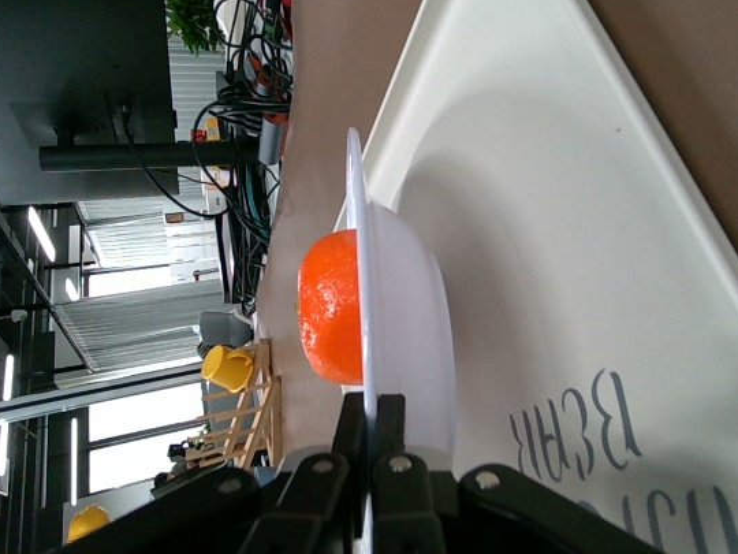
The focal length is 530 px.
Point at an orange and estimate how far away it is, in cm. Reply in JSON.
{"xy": [328, 305], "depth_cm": 22.9}
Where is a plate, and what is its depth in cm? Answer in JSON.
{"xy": [407, 309], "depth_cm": 18.1}
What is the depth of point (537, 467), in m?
0.216
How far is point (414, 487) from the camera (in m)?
0.108
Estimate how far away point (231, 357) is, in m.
0.973
